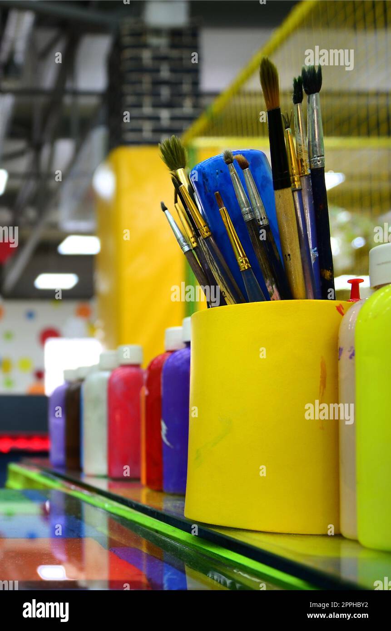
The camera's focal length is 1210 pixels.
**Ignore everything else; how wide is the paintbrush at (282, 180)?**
1.1 centimetres

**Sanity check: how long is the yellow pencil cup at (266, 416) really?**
13.9 centimetres

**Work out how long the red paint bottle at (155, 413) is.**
13.3 centimetres

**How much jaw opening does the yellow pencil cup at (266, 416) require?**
9.1 centimetres

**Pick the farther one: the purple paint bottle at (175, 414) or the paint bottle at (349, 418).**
the purple paint bottle

